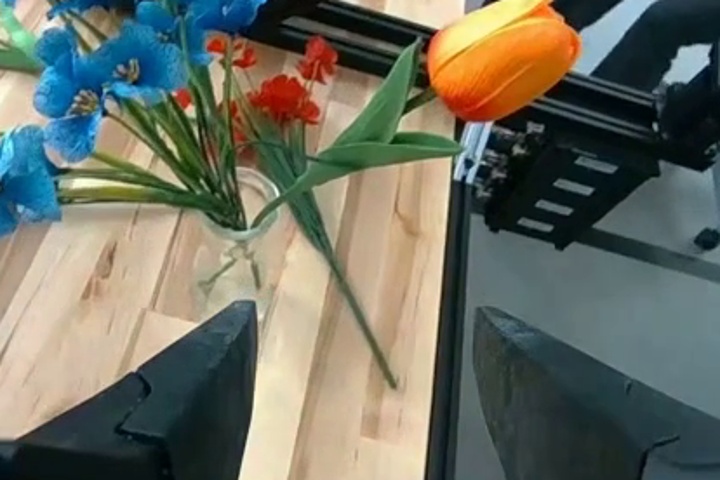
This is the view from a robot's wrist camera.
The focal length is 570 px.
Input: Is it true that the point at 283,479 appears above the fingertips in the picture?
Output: nope
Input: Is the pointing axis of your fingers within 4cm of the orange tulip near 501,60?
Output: nope
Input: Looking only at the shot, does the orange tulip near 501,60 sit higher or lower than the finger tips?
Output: higher
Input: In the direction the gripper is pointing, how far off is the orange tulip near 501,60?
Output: 8.1cm
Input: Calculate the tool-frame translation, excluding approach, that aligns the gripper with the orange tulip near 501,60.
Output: right: 4.4cm / up: 4.7cm
